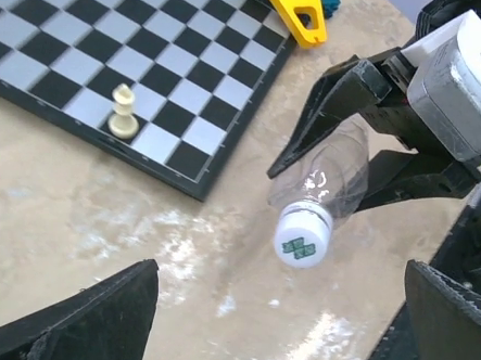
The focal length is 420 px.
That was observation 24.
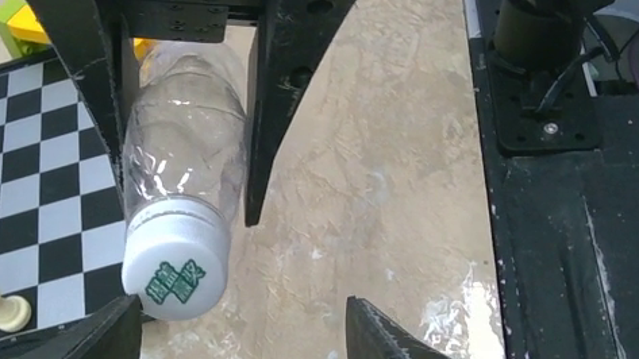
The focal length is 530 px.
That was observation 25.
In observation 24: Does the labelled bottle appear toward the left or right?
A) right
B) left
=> A
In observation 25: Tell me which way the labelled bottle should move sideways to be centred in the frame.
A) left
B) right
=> B
